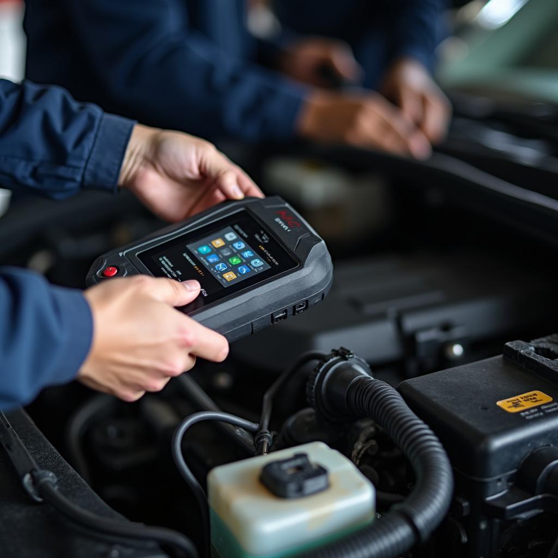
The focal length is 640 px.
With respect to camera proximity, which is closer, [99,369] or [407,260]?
[99,369]

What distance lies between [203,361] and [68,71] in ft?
2.78

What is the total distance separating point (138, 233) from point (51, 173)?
0.42m

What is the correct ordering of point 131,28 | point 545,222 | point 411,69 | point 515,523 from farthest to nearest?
point 411,69, point 131,28, point 545,222, point 515,523

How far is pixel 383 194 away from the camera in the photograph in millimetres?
1407

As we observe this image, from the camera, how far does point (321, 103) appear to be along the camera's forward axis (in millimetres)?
1381

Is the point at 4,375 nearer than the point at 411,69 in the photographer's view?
Yes

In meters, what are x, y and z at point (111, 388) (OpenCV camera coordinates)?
(-0.15, 0.10, 0.56)

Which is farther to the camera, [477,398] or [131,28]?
[131,28]

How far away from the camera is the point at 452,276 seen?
102 centimetres

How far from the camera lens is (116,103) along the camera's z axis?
1.45m

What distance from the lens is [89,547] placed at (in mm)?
490

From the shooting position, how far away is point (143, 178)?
35.1 inches

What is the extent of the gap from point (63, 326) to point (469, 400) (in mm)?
358

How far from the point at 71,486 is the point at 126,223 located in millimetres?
840

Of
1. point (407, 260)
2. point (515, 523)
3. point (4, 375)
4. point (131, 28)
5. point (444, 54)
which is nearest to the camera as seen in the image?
point (4, 375)

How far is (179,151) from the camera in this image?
0.86m

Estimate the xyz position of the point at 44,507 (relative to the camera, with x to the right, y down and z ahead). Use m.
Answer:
(-0.20, 0.19, 0.55)

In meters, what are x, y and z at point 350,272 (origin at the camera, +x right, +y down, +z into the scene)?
(0.12, -0.01, 1.05)

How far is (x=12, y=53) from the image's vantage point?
490cm

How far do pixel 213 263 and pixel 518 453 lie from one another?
0.37m

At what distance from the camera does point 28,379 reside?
48cm

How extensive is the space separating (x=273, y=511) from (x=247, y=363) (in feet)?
1.34
